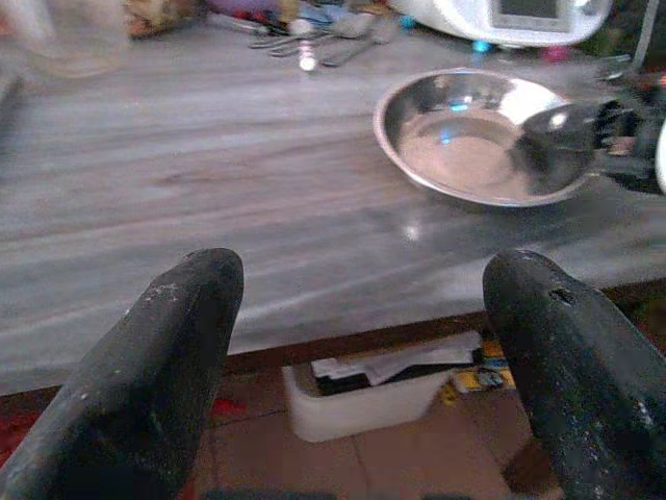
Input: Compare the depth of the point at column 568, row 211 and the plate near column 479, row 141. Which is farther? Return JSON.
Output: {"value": "plate near column 479, row 141"}
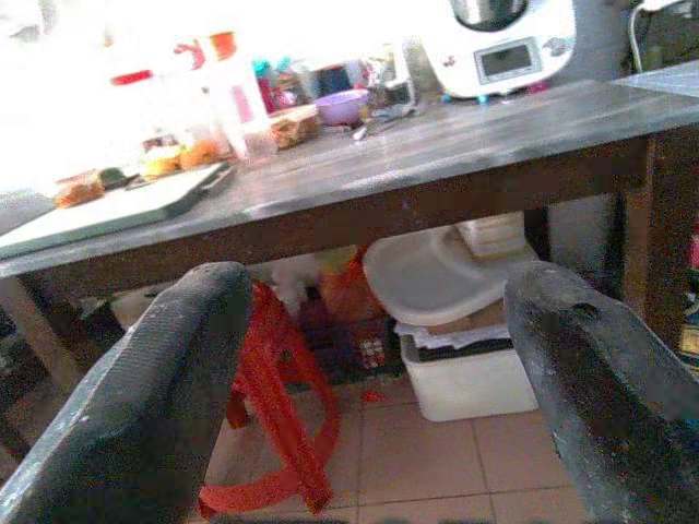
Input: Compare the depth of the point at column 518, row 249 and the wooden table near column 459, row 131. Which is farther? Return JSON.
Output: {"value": "point at column 518, row 249"}
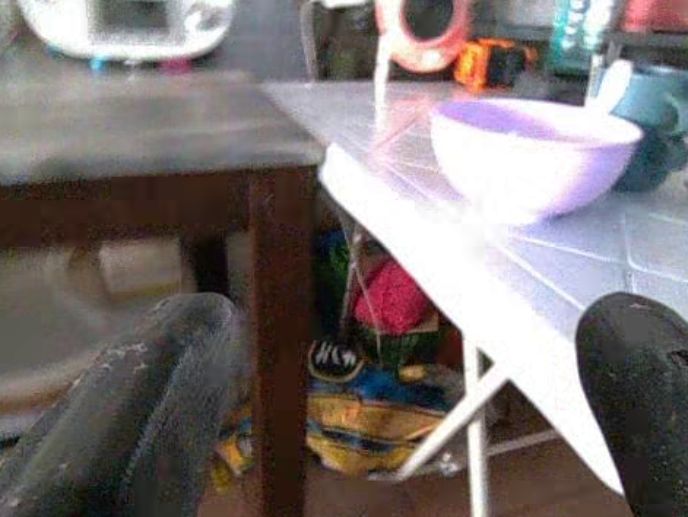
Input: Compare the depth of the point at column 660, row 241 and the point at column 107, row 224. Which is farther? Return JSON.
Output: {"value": "point at column 107, row 224"}
